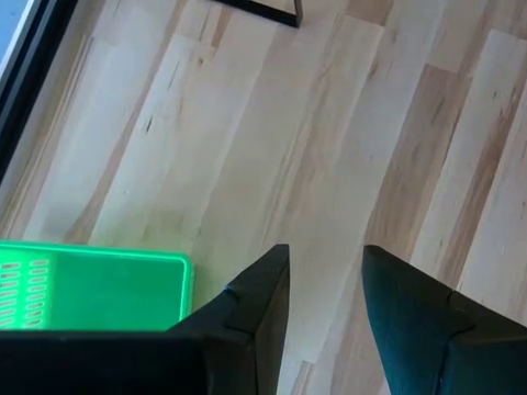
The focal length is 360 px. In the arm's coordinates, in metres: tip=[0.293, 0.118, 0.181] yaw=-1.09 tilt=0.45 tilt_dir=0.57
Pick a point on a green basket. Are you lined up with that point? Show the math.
Green basket: at (85, 288)
Spot straight below the gripper: (323, 247)
Error right in the image ≈ -0.208 m
Error up in the image ≈ -0.036 m
Image right, in the arm's axes = (cos(yaw), sin(yaw)) = (cos(-1.09), sin(-1.09)) = (0.462, -0.887)
Image up, in the arm's axes = (-sin(yaw), cos(yaw)) = (0.887, 0.462)
Move = error right × image right + error up × image up = -0.208 × (0.462, -0.887) + (-0.036) × (0.887, 0.462) = (-0.128, 0.168) m
Target = tip + move = (0.293, 0.118) + (-0.128, 0.168) = (0.165, 0.286) m
Length of the move = √((-0.128)² + 0.168²) = 0.211 m
Lined up (within 0.02 m)? 0.211 ≥ 0.02, so no
